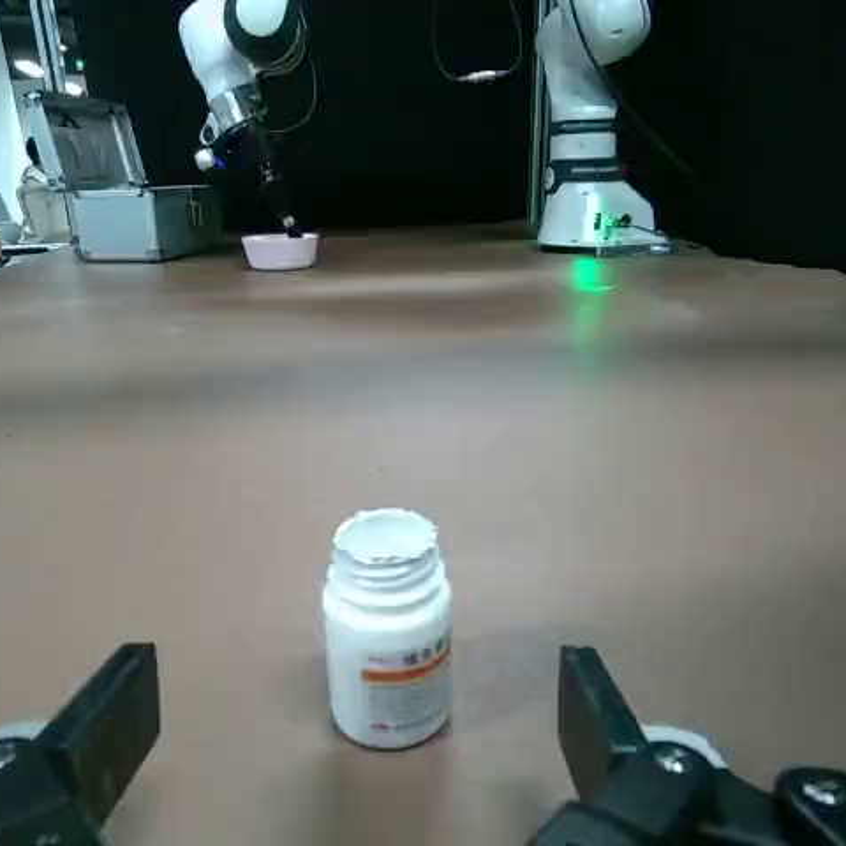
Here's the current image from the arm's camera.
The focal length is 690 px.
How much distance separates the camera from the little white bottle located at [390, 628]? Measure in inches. Roughly 6.5 inches.
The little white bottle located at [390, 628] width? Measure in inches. 1.3 inches, roughly.
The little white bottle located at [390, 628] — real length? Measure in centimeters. Approximately 6.3 centimeters.
